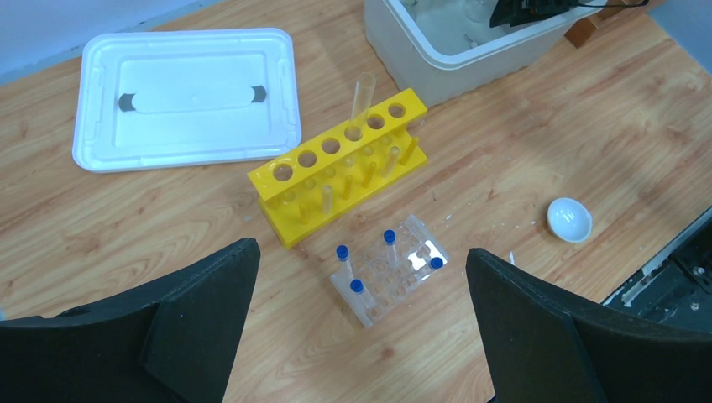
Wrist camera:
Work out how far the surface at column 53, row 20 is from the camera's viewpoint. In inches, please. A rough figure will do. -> 19 in.
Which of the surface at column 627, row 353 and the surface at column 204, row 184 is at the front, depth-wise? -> The surface at column 627, row 353.
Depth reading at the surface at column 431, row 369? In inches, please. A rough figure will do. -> 17 in.
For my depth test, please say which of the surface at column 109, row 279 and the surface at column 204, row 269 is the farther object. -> The surface at column 109, row 279.
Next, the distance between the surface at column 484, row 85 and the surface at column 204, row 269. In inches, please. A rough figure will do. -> 23 in.
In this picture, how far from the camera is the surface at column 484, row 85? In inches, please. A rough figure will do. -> 23 in.
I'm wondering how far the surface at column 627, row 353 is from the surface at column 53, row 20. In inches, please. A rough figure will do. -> 27 in.
